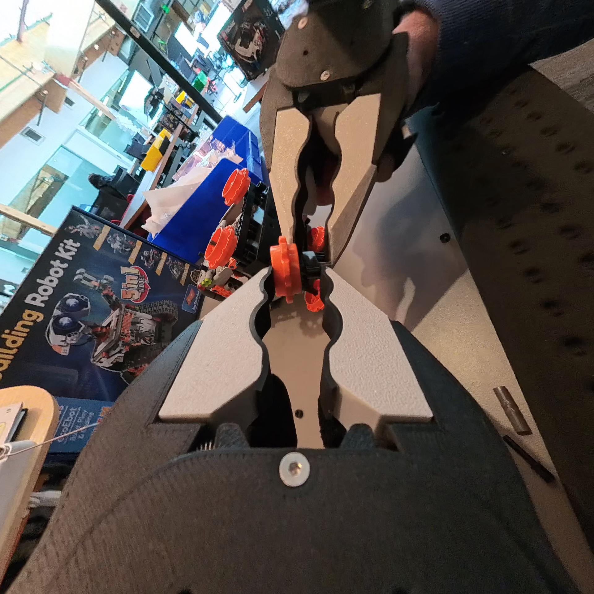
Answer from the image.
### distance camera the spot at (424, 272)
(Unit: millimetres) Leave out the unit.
217

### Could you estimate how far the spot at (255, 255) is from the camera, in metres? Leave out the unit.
0.227

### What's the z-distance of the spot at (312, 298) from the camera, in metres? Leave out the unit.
0.274

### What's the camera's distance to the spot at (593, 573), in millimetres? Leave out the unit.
110

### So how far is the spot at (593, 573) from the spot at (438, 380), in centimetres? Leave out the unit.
13.9

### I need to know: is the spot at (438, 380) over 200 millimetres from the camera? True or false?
False.

